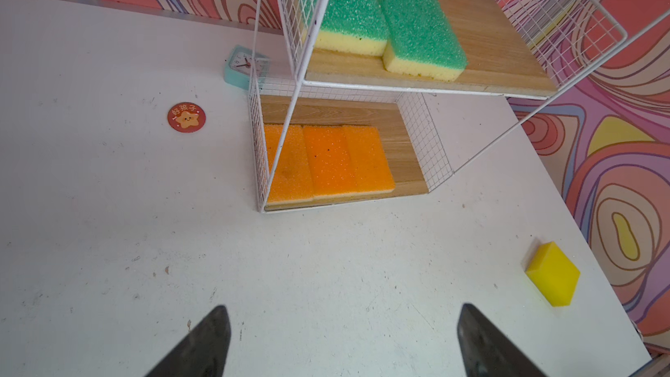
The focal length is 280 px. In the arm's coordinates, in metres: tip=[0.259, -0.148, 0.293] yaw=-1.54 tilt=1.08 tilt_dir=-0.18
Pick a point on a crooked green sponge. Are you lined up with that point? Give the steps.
Crooked green sponge: pixel (353, 31)
Where the gripper would land, going straight down: (250, 347)
Gap right in the picture ≈ 0.016 m
Gap up in the picture ≈ 0.180 m
Picture right, in the arm's axes = (cos(yaw), sin(yaw)) = (cos(-1.54), sin(-1.54)) = (0.031, -1.000)
Picture up, in the arm's axes = (-sin(yaw), cos(yaw)) = (1.000, 0.031)
Move = gap right × picture right + gap up × picture up = 0.016 × (0.031, -1.000) + 0.180 × (1.000, 0.031) = (0.180, -0.010) m
Target = tip + move = (0.259, -0.148) + (0.180, -0.010) = (0.439, -0.158) m
Distance to move = √(0.180² + (-0.010)²) = 0.180 m
Lined up (within 0.02 m)? 0.180 ≥ 0.02, so no
